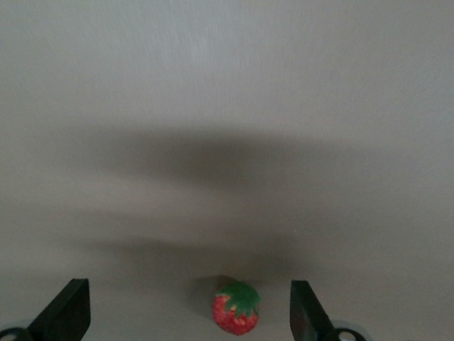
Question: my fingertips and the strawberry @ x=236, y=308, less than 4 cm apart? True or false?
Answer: false

